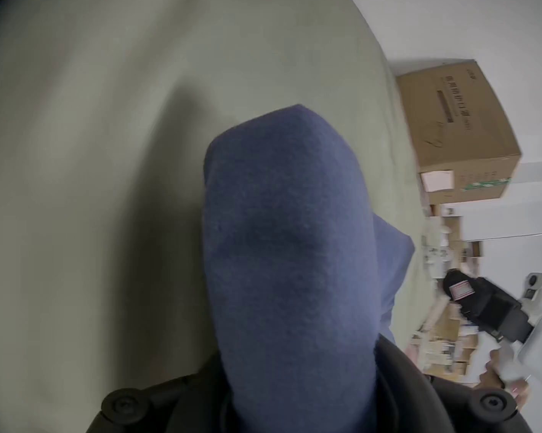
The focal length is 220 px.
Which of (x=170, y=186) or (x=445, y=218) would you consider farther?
(x=445, y=218)

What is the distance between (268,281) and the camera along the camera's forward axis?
5.4cm

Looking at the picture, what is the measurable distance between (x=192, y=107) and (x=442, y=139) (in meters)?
1.001

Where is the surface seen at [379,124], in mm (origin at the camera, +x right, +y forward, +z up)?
(174, 313, 159)

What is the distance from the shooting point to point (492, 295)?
0.131 m

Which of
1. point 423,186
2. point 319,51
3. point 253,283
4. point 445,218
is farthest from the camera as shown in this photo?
point 445,218

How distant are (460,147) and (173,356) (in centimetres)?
103.1

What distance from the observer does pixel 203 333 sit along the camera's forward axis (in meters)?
0.077

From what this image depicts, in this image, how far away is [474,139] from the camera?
1.902ft

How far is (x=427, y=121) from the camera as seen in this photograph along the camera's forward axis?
74.4cm

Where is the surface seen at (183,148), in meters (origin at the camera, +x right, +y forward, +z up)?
(-0.036, 0.081, 0.027)

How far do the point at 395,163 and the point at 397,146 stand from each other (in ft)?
0.304

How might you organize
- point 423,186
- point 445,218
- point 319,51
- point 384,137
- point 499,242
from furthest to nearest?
point 499,242 → point 445,218 → point 423,186 → point 384,137 → point 319,51

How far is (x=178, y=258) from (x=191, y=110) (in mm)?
61

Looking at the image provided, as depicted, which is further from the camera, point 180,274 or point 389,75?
point 389,75

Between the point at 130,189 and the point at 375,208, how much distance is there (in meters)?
0.244

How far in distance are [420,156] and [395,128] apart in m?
0.441

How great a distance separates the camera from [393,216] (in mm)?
303

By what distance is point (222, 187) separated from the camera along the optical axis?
6.4cm

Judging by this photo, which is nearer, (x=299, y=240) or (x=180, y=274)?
(x=299, y=240)

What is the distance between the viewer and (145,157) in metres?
0.069

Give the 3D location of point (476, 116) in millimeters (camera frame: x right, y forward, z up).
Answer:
(847, 577, 467)

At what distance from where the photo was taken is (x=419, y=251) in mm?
507
